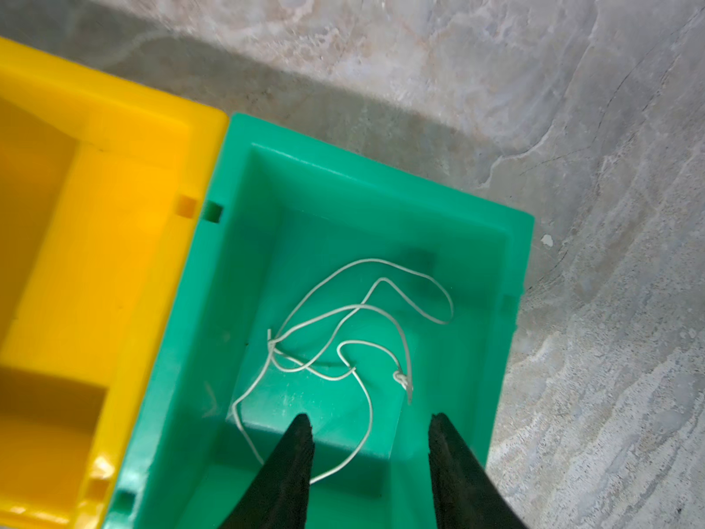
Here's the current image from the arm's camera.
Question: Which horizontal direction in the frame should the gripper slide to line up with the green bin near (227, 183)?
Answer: left

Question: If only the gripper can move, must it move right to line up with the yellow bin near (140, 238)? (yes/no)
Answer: no

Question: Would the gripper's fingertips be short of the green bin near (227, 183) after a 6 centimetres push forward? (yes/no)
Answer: no

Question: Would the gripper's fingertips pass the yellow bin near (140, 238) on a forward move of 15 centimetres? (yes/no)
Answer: yes

